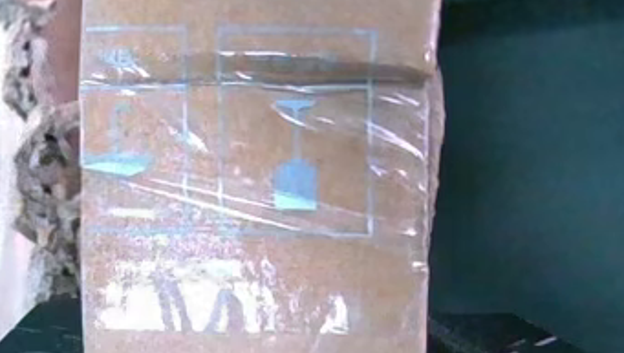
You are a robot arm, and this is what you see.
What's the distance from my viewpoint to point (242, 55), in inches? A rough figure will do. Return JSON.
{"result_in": 5}
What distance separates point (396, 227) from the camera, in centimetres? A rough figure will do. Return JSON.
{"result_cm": 12}
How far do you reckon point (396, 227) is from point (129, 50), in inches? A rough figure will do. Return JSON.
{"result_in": 2}
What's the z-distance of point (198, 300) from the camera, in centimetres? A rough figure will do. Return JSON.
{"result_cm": 12}
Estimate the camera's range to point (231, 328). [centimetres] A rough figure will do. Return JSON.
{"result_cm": 12}
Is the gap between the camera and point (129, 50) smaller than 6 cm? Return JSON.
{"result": false}
